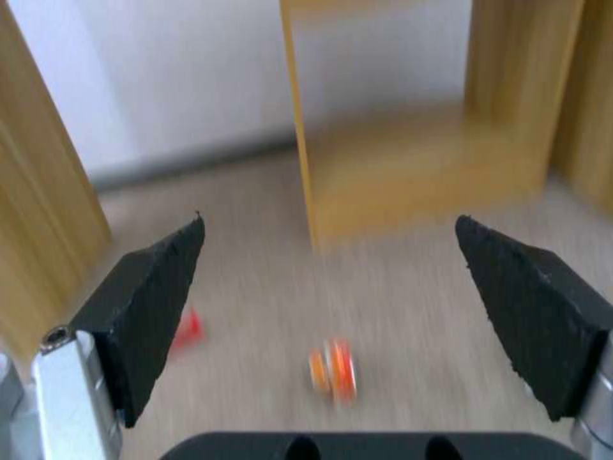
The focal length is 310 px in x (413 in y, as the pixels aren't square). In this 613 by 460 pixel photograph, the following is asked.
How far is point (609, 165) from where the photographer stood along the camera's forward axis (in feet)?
2.158

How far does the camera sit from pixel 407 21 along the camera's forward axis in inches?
40.33

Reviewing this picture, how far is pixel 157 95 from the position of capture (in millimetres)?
1081

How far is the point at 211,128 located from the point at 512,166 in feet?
3.116

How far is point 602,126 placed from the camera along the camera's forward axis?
2.168ft

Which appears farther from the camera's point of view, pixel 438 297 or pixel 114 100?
pixel 114 100

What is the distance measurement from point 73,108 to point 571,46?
142.5 centimetres

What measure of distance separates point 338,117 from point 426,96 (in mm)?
330

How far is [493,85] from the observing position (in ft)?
2.797

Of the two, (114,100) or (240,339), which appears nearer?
(240,339)

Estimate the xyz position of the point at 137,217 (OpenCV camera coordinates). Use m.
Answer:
(-0.575, -0.035, 1.053)

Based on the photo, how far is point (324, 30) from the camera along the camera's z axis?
40.09 inches

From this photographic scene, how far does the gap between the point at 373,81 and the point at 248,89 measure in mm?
443

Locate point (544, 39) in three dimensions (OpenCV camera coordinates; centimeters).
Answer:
(51.7, -31.2, 66.1)

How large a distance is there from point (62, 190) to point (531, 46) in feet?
3.927

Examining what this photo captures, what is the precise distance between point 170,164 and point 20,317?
0.623 meters

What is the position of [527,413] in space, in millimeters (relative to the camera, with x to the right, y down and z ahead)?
(332, 204, 459)

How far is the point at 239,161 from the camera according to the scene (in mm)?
1197

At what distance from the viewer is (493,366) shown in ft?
1.682

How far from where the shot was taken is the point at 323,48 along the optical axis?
1.042 m

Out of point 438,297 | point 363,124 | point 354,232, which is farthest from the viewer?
point 363,124

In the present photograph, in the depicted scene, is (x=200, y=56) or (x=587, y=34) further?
(x=200, y=56)

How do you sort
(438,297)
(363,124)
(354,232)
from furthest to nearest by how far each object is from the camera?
(363,124) → (354,232) → (438,297)
